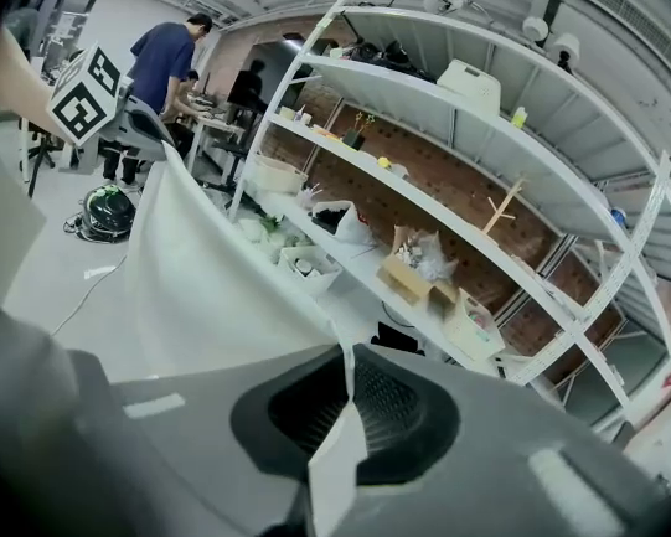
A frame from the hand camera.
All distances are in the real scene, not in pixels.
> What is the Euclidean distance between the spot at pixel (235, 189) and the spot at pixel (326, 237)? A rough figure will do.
They're about 159 centimeters apart.
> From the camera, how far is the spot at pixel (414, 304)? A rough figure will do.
Somewhere near 77 centimeters.
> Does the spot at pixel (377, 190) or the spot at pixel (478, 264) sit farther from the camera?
The spot at pixel (377, 190) is more distant.
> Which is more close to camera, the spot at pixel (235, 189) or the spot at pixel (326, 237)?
The spot at pixel (326, 237) is closer to the camera.
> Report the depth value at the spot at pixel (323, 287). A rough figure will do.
The depth is 116 centimeters.
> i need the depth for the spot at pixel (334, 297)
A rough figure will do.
Close to 126 centimeters.
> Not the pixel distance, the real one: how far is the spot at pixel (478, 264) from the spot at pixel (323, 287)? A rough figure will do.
My estimate is 106 centimeters.
